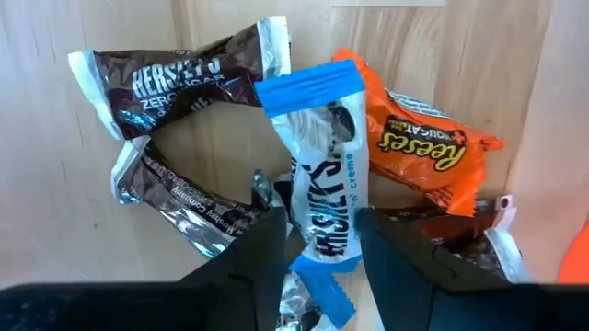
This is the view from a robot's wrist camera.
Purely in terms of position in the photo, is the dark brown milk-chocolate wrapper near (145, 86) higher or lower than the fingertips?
higher
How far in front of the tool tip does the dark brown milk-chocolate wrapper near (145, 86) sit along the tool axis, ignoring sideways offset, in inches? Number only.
0.3
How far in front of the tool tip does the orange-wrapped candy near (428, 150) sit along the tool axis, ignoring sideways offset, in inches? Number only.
0.3
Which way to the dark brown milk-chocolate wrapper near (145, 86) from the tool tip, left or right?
left
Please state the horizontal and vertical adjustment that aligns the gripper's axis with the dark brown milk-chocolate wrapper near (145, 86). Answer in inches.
left by 2.4 and up by 1.8
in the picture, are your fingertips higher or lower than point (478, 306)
higher
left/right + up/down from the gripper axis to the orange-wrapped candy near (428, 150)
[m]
right by 0.038 and up by 0.024
